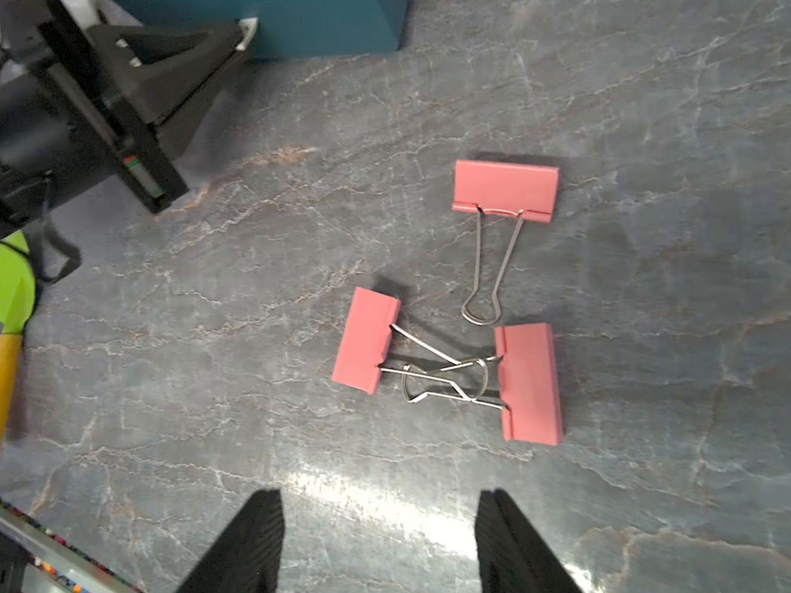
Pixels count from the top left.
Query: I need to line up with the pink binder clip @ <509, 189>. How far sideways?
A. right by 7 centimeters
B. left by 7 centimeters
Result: A.
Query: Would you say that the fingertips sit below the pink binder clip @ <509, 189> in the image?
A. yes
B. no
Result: A.
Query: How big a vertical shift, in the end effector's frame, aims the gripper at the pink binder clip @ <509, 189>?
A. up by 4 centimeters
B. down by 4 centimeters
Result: A.
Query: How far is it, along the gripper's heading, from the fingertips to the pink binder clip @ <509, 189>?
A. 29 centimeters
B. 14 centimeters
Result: B.
